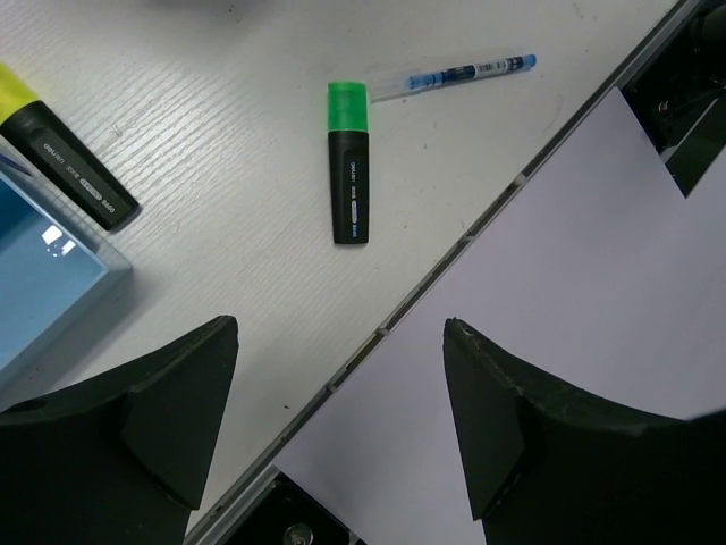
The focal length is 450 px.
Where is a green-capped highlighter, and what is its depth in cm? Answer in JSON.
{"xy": [346, 97], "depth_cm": 28.6}
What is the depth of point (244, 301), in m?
0.284
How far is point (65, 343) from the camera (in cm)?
25.2
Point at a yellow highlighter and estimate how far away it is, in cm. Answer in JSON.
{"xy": [31, 127], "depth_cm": 23.2}
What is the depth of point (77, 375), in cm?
25.6
